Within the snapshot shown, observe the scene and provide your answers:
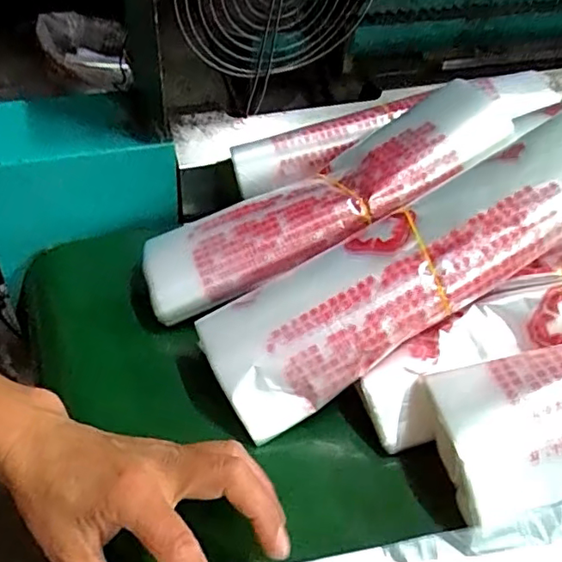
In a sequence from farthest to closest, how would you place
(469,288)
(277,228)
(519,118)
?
1. (519,118)
2. (277,228)
3. (469,288)

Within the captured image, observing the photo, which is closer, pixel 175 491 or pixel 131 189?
pixel 175 491

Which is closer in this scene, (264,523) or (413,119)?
(264,523)

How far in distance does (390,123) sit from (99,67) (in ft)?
4.50

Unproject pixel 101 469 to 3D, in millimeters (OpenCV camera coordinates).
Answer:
(-87, 92, 280)

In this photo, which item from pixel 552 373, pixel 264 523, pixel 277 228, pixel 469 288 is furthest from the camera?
pixel 277 228

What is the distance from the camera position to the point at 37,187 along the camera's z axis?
1.591ft

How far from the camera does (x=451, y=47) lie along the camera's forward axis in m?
0.65

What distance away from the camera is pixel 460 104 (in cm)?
47.1

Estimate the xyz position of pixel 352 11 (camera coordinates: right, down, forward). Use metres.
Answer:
(0.067, -0.252, 0.536)

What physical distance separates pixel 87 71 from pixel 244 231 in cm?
142.4

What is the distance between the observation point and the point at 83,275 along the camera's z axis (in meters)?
0.54

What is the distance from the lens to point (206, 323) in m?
0.40

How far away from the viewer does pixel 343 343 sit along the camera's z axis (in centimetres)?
36.4

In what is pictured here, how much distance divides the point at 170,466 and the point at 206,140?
333mm

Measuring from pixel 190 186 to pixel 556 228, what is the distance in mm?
340

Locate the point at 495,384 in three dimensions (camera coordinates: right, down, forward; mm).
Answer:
(128, 62, 342)

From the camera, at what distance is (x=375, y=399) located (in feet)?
1.22

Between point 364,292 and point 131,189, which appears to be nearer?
point 364,292

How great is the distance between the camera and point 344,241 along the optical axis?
0.41 meters

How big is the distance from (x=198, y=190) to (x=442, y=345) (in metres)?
0.30

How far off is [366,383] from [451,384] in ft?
0.18

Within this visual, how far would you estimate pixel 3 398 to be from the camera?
0.31 m
